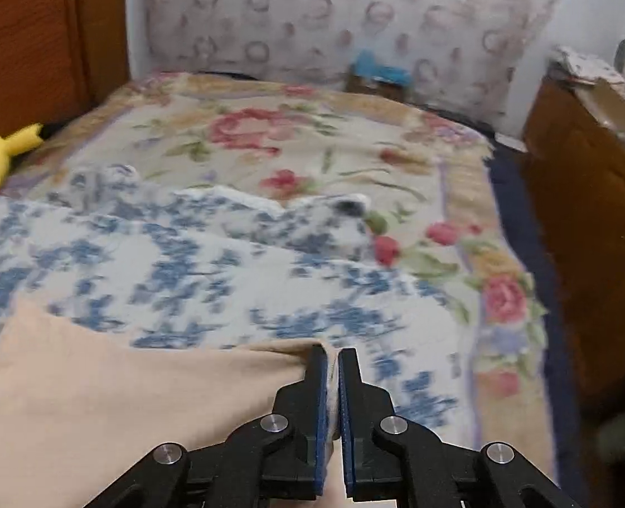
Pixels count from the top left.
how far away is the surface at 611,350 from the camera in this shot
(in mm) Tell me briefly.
It's about 762 mm away.

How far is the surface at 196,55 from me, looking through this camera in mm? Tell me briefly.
The depth is 1734 mm.

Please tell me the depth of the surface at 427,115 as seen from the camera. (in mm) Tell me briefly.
Approximately 1145 mm.

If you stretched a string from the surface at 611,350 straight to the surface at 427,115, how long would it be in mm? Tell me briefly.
Around 1056 mm, point to point.

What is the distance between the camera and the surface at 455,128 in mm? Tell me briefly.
Estimated at 1125 mm.

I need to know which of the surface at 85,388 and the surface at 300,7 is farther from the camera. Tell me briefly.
The surface at 300,7 is further.

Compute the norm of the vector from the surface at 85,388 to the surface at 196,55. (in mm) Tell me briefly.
I'd say 2098 mm.

